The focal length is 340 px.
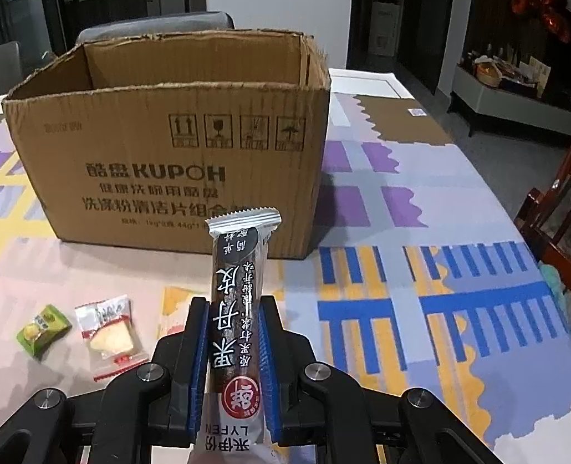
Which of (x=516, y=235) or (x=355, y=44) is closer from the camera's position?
(x=516, y=235)

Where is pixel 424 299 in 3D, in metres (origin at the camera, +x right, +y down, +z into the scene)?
(0.118, 0.057, 0.267)

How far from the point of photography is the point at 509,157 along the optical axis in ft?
6.37

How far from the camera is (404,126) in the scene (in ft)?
1.58

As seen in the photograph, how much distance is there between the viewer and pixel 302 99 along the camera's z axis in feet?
0.59

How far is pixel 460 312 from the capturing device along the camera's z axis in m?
0.26

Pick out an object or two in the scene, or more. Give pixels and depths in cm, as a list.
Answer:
- open brown cardboard box (166, 171): 21.6 cm
- long dark fruit-leather bar (236, 321): 10.5 cm

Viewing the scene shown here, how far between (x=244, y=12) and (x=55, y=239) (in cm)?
125.1

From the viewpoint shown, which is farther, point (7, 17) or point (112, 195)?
point (7, 17)

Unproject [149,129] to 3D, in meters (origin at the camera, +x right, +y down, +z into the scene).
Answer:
(-0.082, -0.063, 0.193)

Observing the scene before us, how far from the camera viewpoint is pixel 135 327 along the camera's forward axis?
229mm

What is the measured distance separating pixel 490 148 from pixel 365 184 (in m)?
2.16

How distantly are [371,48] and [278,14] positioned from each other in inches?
92.65

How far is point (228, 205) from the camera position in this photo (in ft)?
0.79

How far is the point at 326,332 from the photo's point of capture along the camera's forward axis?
0.24 m

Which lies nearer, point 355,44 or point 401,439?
point 401,439

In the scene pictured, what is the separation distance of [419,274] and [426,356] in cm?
7.8

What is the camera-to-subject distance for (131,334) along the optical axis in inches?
8.56
